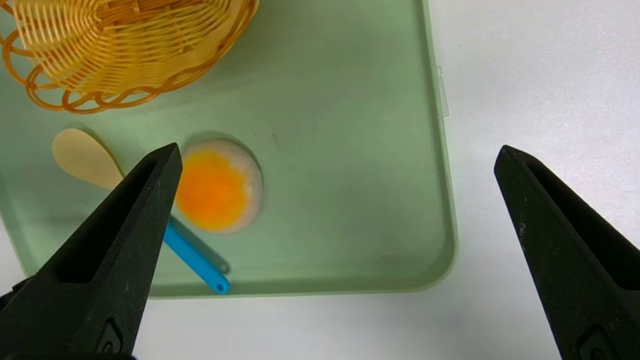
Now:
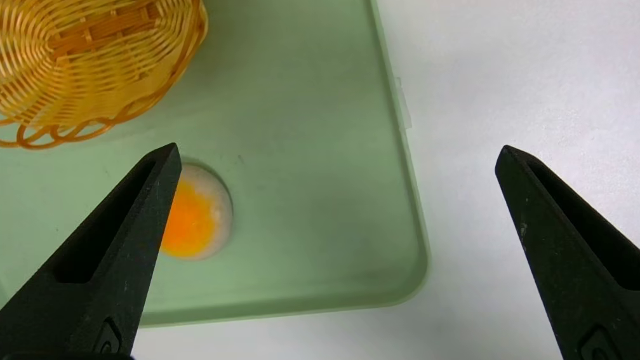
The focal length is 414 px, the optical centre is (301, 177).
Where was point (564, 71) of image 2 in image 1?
[607, 69]
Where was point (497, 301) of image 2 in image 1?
[519, 295]
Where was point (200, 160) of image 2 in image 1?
[234, 136]
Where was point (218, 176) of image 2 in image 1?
[252, 153]
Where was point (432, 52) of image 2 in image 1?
[475, 43]
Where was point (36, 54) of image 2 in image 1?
[84, 22]
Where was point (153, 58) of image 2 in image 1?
[199, 32]
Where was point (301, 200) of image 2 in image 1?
[332, 182]
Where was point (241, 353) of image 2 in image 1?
[259, 330]
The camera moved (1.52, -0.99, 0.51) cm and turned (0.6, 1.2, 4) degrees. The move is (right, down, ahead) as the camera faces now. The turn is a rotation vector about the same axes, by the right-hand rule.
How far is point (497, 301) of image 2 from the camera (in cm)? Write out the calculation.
Match in image 1: (519, 295)
Lens distortion: small
Corrected for the turn = (519, 295) rotated by (-0.6, -1.2, -4) degrees = (516, 283)
Shift in x = 516 − 497 = 19 px
Pixels from centre = 516 − 301 = 215 px
Depth = (focal length × move right − pixels from centre × move ahead) ÷ shift = (414 × 1.52 − 215 × 0.51) ÷ 19 = (629.28 − 109.65) ÷ 19 = 519.63 ÷ 19 = 27.3 cm
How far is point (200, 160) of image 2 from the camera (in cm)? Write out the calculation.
Match in image 1: (234, 136)
Lens distortion: small
Corrected for the turn = (234, 136) rotated by (-0.6, -1.2, -4) degrees = (223, 145)
Shift in x = 223 − 200 = 23 px
Pixels from centre = 223 − 301 = -78 px
Depth = (focal length × move right − pixels from centre × move ahead) ÷ shift = (414 × 1.52 − (-78) × 0.51) ÷ 23 = (629.28 − (-39.78)) ÷ 23 = 669.06 ÷ 23 = 29.1 cm
